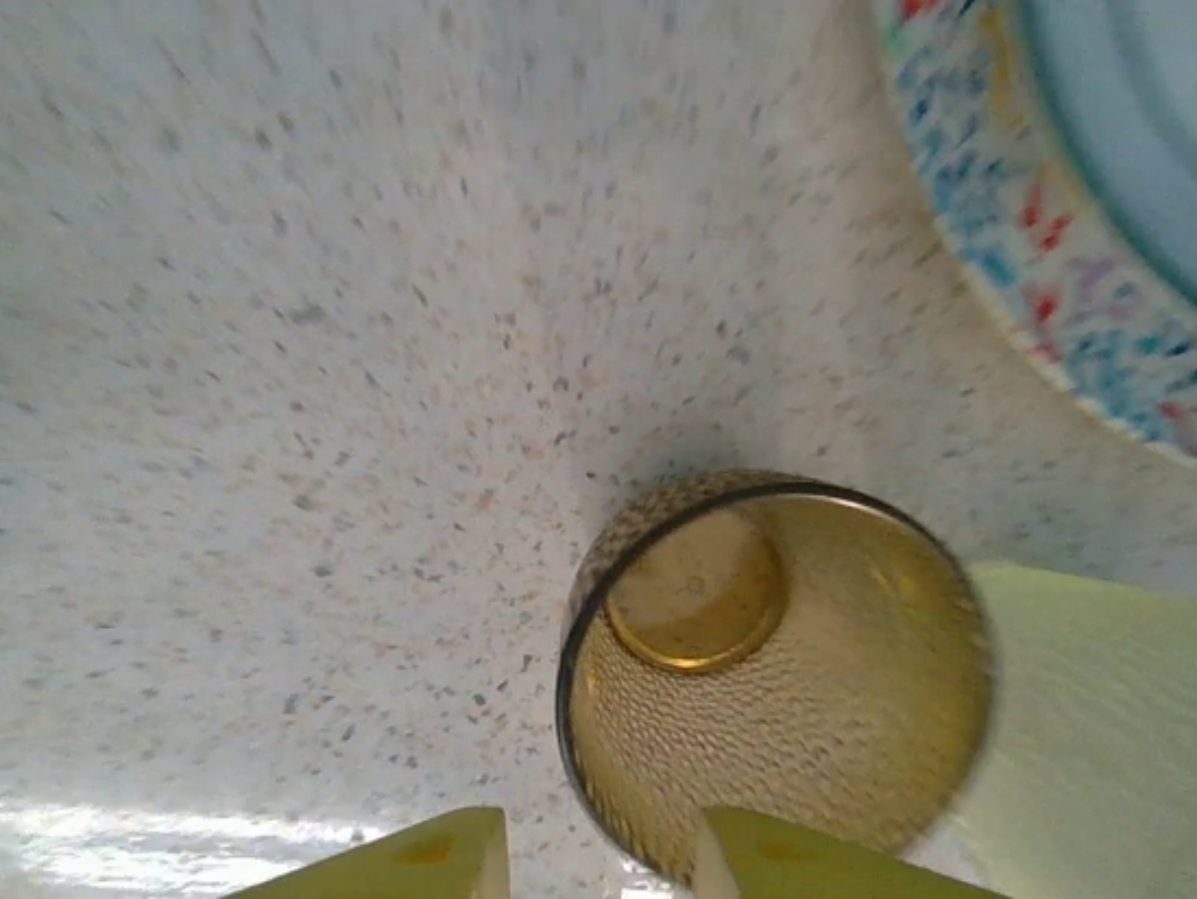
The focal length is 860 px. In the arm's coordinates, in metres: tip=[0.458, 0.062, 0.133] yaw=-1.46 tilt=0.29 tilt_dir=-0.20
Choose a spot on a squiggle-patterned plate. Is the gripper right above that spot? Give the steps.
Squiggle-patterned plate: pixel (1082, 306)
Where the gripper would land: (575, 698)
Error right in the picture ≈ 0.119 m
Error up in the picture ≈ 0.064 m
Picture right, in the arm's axes = (cos(yaw), sin(yaw)) = (cos(-1.46), sin(-1.46)) = (0.111, -0.994)
Picture up, in the arm's axes = (-sin(yaw), cos(yaw)) = (0.994, 0.111)
Move = error right × picture right + error up × picture up = 0.119 × (0.111, -0.994) + 0.064 × (0.994, 0.111) = (0.077, -0.111) m
New position = tip + move = (0.458, 0.062) + (0.077, -0.111) = (0.535, -0.049) m
Length of the move = √(0.077² + (-0.111)²) = 0.135 m
Lined up (within 0.02 m)? 0.135 ≥ 0.02, so no
